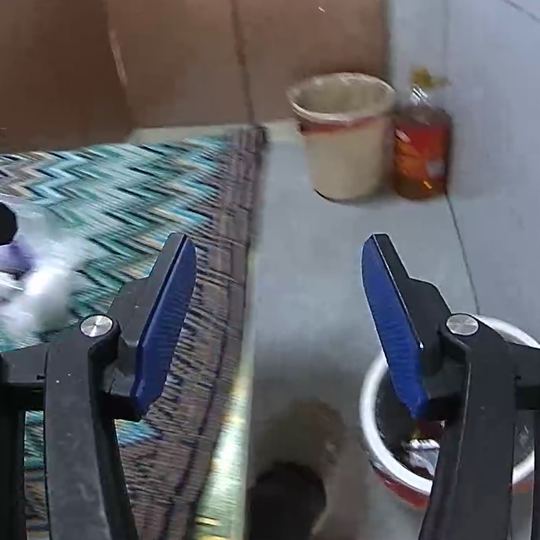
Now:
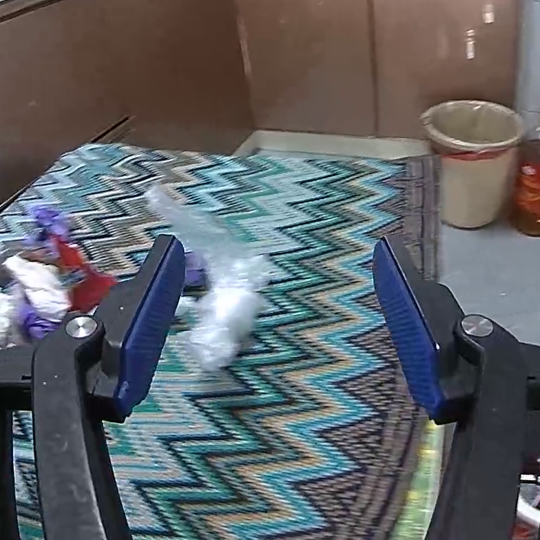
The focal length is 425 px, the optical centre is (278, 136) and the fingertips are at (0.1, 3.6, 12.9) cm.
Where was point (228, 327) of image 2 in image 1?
[35, 302]
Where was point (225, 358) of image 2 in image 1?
[26, 327]
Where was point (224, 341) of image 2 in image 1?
[26, 313]
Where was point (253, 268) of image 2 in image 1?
[71, 249]
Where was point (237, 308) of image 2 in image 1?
[48, 285]
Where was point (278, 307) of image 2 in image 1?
[95, 284]
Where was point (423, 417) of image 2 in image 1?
[226, 384]
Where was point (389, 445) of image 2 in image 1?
[186, 412]
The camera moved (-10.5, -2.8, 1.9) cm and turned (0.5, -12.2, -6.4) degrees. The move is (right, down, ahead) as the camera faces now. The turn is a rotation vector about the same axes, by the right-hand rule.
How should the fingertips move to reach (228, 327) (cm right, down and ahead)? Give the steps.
Same point in image 1: (35, 302)
Lens distortion: too large to triangulate
Estimated depth ≈ 29.9 cm
Right of the camera ≈ -3.9 cm
Down from the camera ≈ 14.5 cm
From the fingertips = (right, down, depth) - fingertips = (-3.9, 14.5, 29.9) - (0.1, 3.6, 12.9) = (-4.0, 10.9, 17.0) cm
Would the fingertips close on that exact spot? no
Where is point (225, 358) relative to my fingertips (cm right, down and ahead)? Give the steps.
Same point in image 1: (26, 327)
Lens distortion: too large to triangulate
Estimated depth ≈ 26.2 cm
Right of the camera ≈ -3.7 cm
Down from the camera ≈ 15.2 cm
From the fingertips = (right, down, depth) - fingertips = (-3.7, 15.2, 26.2) - (0.1, 3.6, 12.9) = (-3.8, 11.6, 13.3) cm
Would the fingertips close on that exact spot? no
